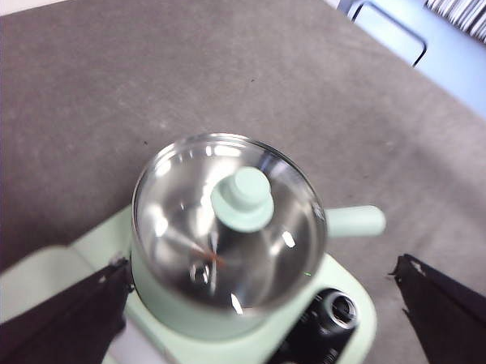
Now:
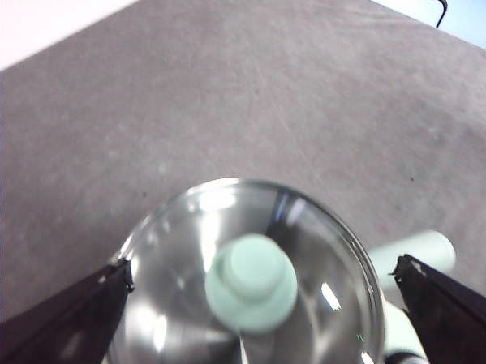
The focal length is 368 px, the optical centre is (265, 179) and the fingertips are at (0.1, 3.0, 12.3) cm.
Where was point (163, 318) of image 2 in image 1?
[166, 220]
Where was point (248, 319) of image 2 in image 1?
[237, 220]
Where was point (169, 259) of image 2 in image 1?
[178, 184]
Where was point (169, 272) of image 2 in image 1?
[176, 194]
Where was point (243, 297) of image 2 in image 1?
[238, 204]
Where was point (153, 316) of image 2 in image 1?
[160, 216]
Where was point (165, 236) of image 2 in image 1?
[179, 165]
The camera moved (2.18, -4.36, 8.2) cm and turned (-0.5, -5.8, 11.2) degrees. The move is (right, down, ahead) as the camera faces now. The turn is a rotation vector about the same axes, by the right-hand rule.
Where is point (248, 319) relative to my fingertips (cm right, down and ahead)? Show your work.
Match in image 1: (237, 220)
Lens distortion: small
Corrected for the turn = (237, 220) rotated by (0.5, 5.8, -11.2) degrees = (282, 218)
Shift in y = 218 - 319 = -101 px
Pixels from centre = 218 - 179 = 39 px
Depth = (focal length * move down - pixels from centre * move ahead) / shift = (368 * (-4.36) - 39 * 8.2) / (-101) = (-1604.48 - 319.8) / (-101) = -1924.28 / (-101) = 19.1 cm
Right of the camera = (x - centre x) * depth / focal length = (248 - 265) * 19.1 / 368 = -0.9 cm
Down from the camera = (y - centre y) * depth / focal length = (319 - 179) * 19.1 / 368 = 7.3 cm
From the fingertips = (right, down, depth) - fingertips = (-0.9, 7.3, 19.1) - (0.1, 3.0, 12.3) = (-1.0, 4.3, 6.8) cm
Would closing now pinch that exact spot? no
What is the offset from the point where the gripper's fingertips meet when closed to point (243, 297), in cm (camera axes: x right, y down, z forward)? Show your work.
Match in image 1: (238, 204)
Lens distortion: small
Corrected for the turn = (238, 204) rotated by (0.5, 5.8, -11.2) degrees = (280, 202)
Shift in y = 202 - 297 = -95 px
Pixels from centre = 202 - 179 = 23 px
Depth = (focal length * move down - pixels from centre * move ahead) / shift = (368 * (-4.36) - 23 * 8.2) / (-95) = (-1604.48 - 188.6) / (-95) = -1793.08 / (-95) = 18.9 cm
Right of the camera = (x - centre x) * depth / focal length = (243 - 265) * 18.9 / 368 = -1.1 cm
Down from the camera = (y - centre y) * depth / focal length = (297 - 179) * 18.9 / 368 = 6.1 cm
From the fingertips = (right, down, depth) - fingertips = (-1.1, 6.1, 18.9) - (0.1, 3.0, 12.3) = (-1.2, 3.1, 6.6) cm
Would closing now pinch that exact spot? no
